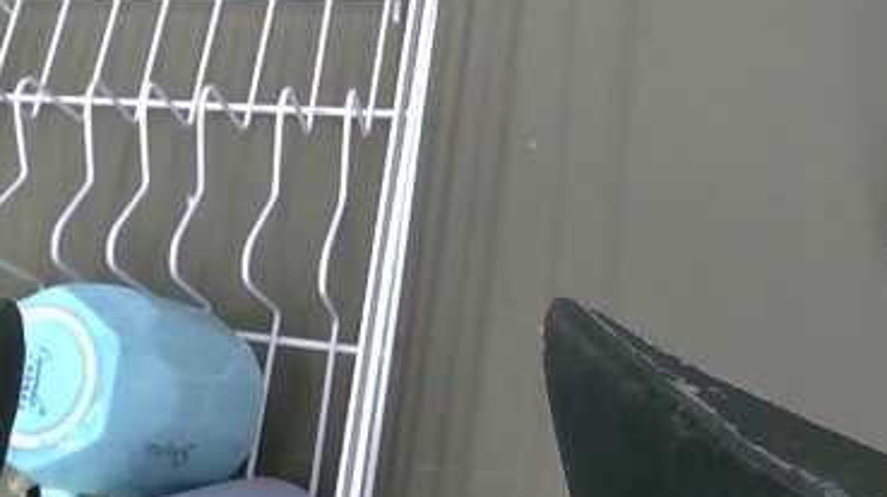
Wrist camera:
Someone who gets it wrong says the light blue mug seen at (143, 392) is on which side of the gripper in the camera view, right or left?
right
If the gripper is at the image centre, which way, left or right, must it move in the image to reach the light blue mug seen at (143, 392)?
left
